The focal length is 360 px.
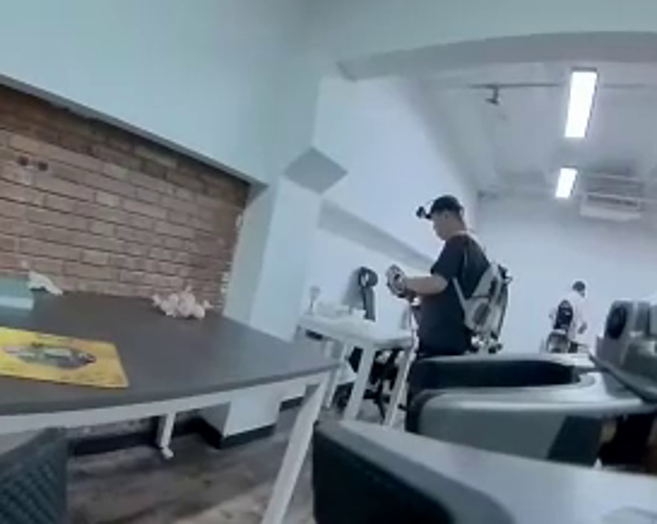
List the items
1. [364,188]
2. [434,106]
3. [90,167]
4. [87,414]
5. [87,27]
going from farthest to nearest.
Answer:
[434,106]
[364,188]
[90,167]
[87,27]
[87,414]

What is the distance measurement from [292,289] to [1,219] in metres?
1.46

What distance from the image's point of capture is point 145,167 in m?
1.30

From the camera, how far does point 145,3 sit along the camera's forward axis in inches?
41.15

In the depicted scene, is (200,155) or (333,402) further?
(333,402)

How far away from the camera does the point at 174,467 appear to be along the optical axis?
1402mm

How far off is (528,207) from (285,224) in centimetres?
556.8

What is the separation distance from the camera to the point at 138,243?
52.22 inches

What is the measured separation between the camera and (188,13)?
48.19 inches

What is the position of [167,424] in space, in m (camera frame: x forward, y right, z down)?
(1.517, -0.718, 0.787)

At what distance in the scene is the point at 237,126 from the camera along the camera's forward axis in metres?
1.55

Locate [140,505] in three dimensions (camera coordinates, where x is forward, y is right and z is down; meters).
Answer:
(1.076, -0.628, 0.929)

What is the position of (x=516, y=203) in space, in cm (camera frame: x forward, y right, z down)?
(620.2, 318.3, -95.1)

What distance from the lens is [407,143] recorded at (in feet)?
11.74

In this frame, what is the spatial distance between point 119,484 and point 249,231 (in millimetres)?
1310

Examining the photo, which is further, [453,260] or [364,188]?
[364,188]

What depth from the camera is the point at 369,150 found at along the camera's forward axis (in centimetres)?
285.9

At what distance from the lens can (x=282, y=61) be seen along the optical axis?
178.4cm

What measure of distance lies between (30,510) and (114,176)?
1409mm

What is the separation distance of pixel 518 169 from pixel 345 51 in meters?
4.86

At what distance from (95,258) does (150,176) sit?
0.41 meters

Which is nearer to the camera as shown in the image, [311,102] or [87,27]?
[87,27]

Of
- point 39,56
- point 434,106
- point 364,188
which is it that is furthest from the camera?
point 434,106
